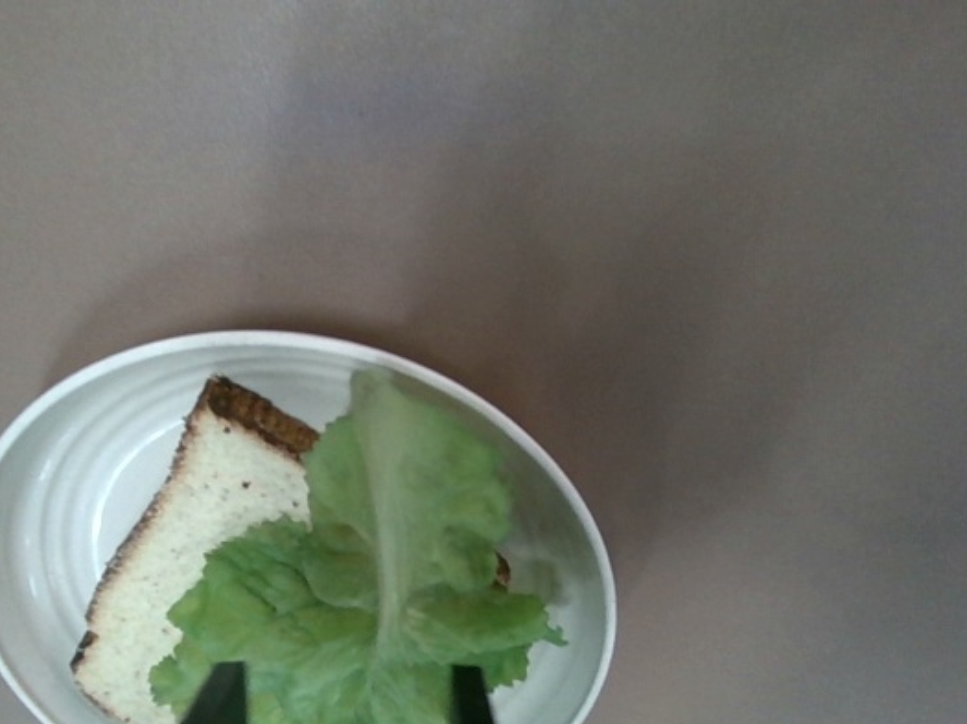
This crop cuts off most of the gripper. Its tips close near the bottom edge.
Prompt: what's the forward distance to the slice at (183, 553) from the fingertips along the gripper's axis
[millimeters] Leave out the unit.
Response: 57

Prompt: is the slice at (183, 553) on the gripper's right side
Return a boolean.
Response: false

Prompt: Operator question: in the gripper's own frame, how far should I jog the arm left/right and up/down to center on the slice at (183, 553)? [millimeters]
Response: 54 to the left, 20 up

